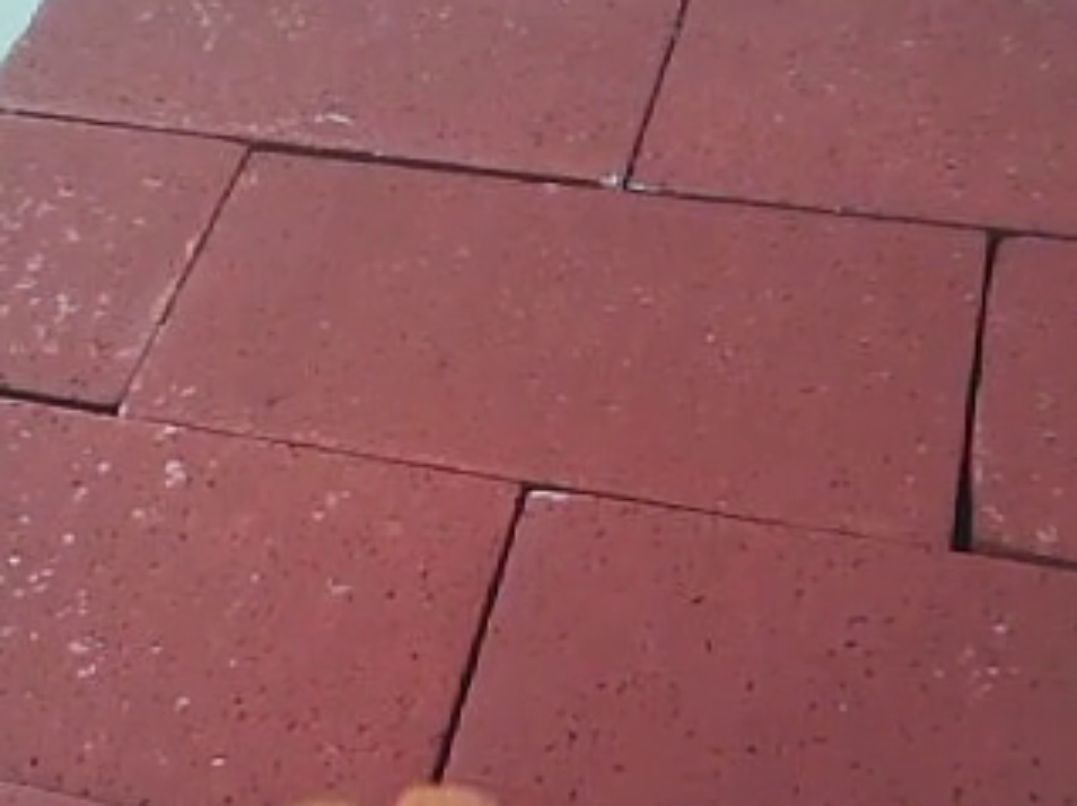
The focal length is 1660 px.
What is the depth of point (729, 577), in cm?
43.2
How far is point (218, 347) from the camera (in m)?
0.505
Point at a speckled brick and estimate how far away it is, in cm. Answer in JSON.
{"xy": [374, 45], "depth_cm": 58.5}
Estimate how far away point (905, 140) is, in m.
0.523
